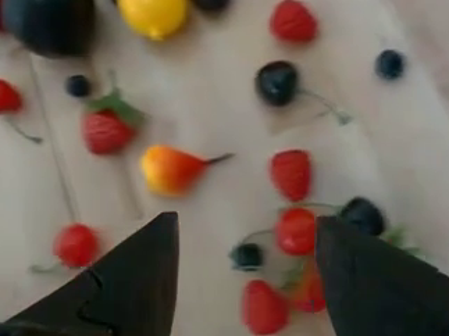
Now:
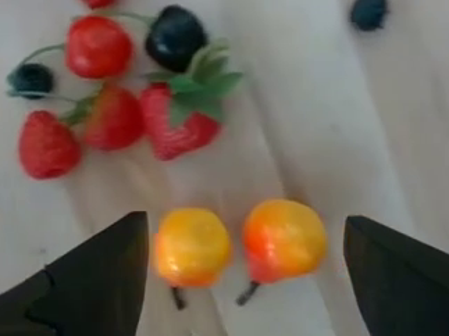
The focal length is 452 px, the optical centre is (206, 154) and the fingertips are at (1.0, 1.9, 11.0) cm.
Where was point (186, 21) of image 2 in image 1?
[369, 209]
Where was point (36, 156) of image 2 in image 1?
[260, 317]
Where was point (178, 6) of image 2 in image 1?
[361, 197]
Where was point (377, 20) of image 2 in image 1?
out of view
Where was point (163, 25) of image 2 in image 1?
[351, 213]
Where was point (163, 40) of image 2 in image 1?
[351, 223]
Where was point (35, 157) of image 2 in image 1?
[259, 318]
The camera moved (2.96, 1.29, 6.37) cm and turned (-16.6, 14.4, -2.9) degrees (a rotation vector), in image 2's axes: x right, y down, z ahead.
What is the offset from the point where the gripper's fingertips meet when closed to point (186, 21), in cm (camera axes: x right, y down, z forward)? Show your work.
Same point in image 1: (369, 209)
Lens distortion: small
Without the rotation = (369, 209) rotated by (16.6, -14.4, 2.9) degrees = (249, 82)
Shift in x = 249 - 186 = 63 px
Pixels from centre = 249 - 206 = 43 px
Depth = (focal length * move right - pixels from centre * move ahead) / shift = (452 * 2.96 - 43 * 6.37) / 63 = (1337.92 - 273.91) / 63 = 1064.01 / 63 = 16.9 cm
Right of the camera = (x - centre x) * depth / focal length = (186 - 206) * 16.9 / 452 = -0.7 cm
Down from the camera = (y - centre y) * depth / focal length = (21 - 154) * 16.9 / 452 = -5.0 cm
From the fingertips = (right, down, depth) - fingertips = (-0.7, -5.0, 16.9) - (1.0, 1.9, 11.0) = (-1.7, -6.9, 5.9) cm
If I closed now, would that point be between the fingertips? no
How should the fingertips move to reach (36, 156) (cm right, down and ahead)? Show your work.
Same point in image 1: (260, 317)
Lens distortion: small
Without the rotation = (260, 317) rotated by (16.6, -14.4, 2.9) degrees = (141, 179)
Shift in x = 141 - 36 = 105 px
Pixels from centre = 141 - 206 = -65 px
Depth = (focal length * move right - pixels from centre * move ahead) / shift = (452 * 2.96 - (-65) * 6.37) / 105 = (1337.92 - (-414.05)) / 105 = 1751.97 / 105 = 16.7 cm
Right of the camera = (x - centre x) * depth / focal length = (36 - 206) * 16.7 / 452 = -6.3 cm
Down from the camera = (y - centre y) * depth / focal length = (156 - 154) * 16.7 / 452 = 0.1 cm
From the fingertips = (right, down, depth) - fingertips = (-6.3, 0.1, 16.7) - (1.0, 1.9, 11.0) = (-7.3, -1.8, 5.7) cm
If I closed now, would that point be between the fingertips? no
